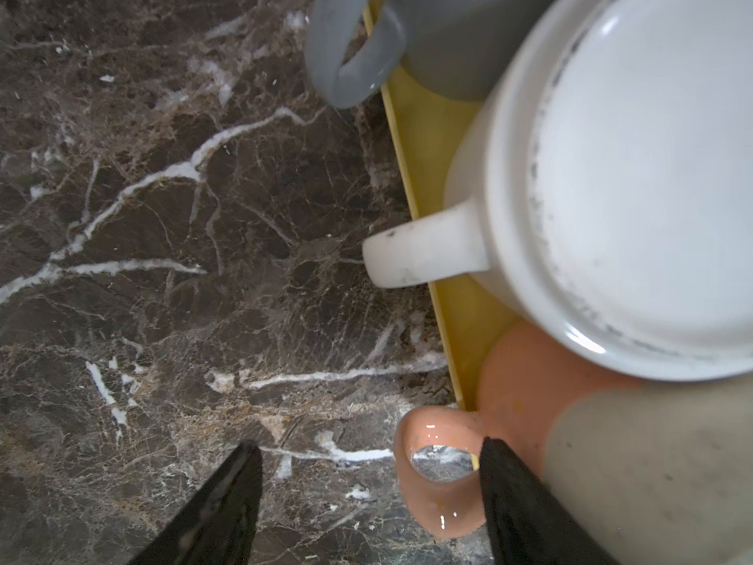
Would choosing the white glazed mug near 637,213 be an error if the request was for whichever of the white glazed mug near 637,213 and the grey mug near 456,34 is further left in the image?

yes

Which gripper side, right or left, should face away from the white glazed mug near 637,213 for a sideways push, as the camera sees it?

left

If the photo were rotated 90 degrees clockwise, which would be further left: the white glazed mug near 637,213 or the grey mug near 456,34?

the white glazed mug

